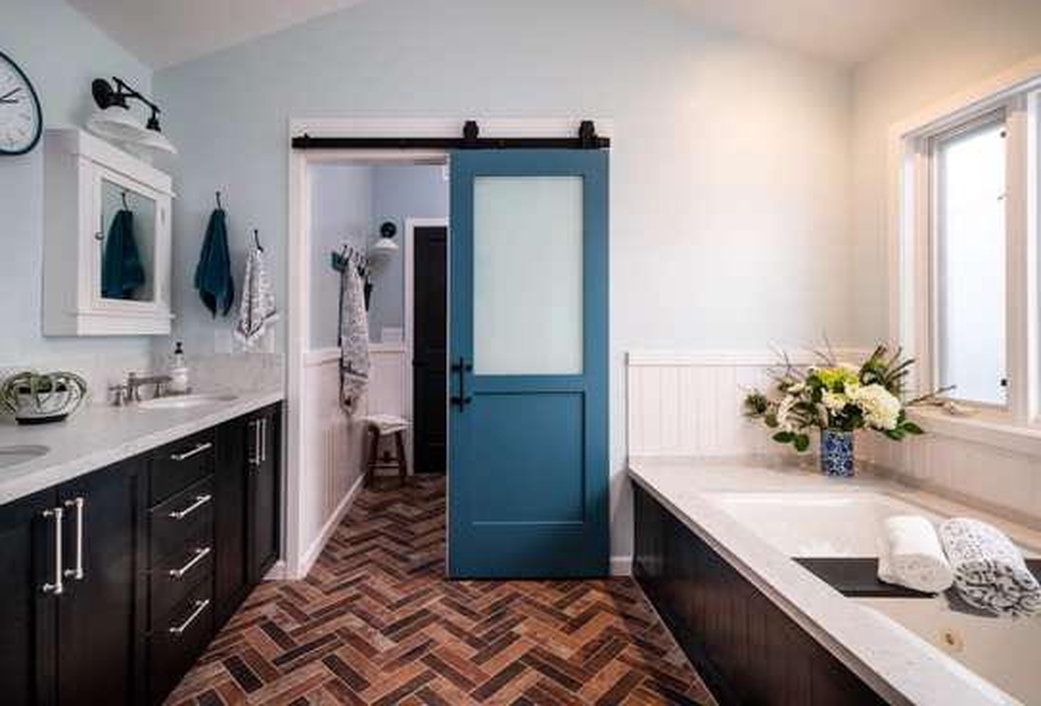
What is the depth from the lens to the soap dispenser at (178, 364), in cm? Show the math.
Opposite edges: (178, 341), (178, 393)
Real size across the line of sight ≈ 23.8 cm
Size in the image = 393 − 341 = 52 px
Focal length ≈ 460 px
Distance = focal length × real size ÷ size in the image = 460 × 23.8 ÷ 52 = 210.5 cm
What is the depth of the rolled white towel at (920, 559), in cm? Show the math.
Opposite edges: (916, 514), (916, 591)
Real size across the line of sight ≈ 22.4 cm
Size in the image = 591 − 514 = 77 px
Distance = focal length × real size ÷ size in the image = 460 × 22.4 ÷ 77 = 133.8 cm
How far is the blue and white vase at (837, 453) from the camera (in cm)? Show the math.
Opposite edges: (837, 429), (837, 477)
Real size across the line of sight ≈ 21.1 cm
Size in the image = 477 − 429 = 48 px
Distance = focal length × real size ÷ size in the image = 460 × 21.1 ÷ 48 = 202.2 cm
